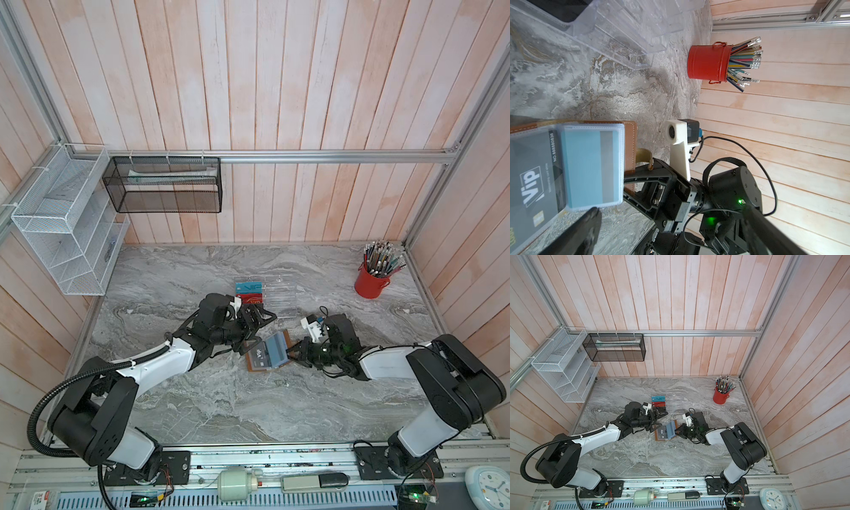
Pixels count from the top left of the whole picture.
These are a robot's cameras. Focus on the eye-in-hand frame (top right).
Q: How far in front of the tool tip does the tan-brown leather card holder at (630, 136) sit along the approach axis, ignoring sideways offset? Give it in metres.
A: 0.091 metres.
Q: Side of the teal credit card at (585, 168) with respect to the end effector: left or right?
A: Left.
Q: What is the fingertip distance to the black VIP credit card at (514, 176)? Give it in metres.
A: 0.119 metres.
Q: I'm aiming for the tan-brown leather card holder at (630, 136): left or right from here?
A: Left.
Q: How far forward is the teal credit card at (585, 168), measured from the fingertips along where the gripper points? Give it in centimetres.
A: 5.3 centimetres.
